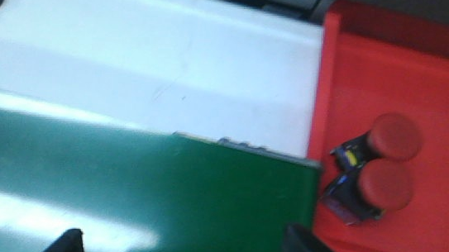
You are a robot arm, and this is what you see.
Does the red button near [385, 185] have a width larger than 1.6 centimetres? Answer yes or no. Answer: yes
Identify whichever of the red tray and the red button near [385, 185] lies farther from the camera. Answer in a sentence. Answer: The red tray is farther.
